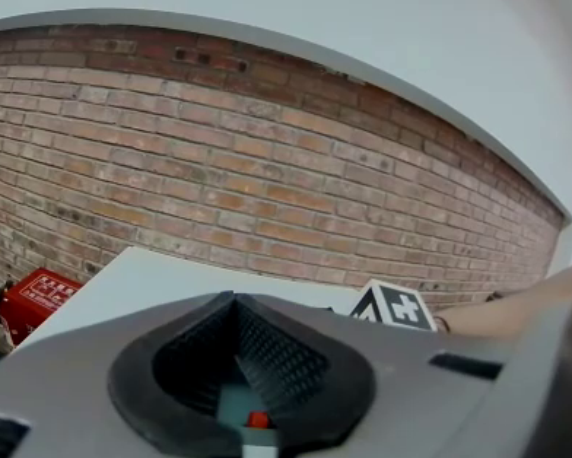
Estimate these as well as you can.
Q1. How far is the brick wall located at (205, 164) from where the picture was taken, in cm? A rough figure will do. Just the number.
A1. 58

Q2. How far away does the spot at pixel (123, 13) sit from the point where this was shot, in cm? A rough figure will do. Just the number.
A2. 30

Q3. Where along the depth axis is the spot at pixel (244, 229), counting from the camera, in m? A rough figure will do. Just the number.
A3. 0.67

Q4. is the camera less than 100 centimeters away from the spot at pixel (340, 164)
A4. Yes

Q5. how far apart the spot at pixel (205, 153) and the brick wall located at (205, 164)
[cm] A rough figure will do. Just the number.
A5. 3

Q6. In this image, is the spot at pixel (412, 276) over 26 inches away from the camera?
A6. Yes

